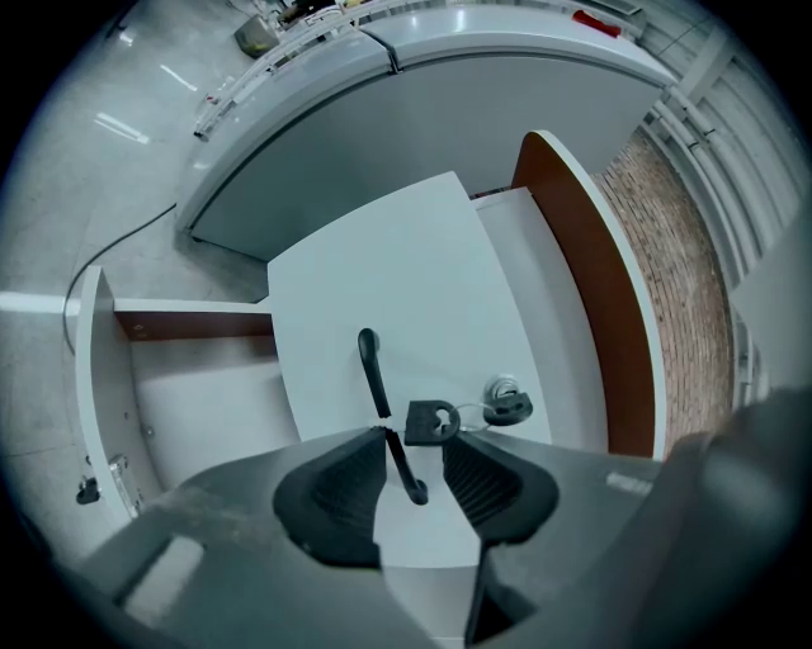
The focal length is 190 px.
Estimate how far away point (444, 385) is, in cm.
10.1
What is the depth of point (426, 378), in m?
0.10
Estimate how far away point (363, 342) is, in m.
0.10
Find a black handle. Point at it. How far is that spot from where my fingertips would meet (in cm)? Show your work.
Where the fingertips would meet: pixel (425, 415), depth ≈ 11.0 cm
Black handle: pixel (368, 339), depth ≈ 10.4 cm
Forward = object depth - fingertip depth = 10.4 - 11.0 = -0.6 cm
Right of the fingertips ≈ -3.2 cm
Down from the fingertips ≈ -4.7 cm
Distance = √(forward² + right² + down²) = √((-0.6)² + (-3.2)² + (-4.7)²) = 5.7 cm
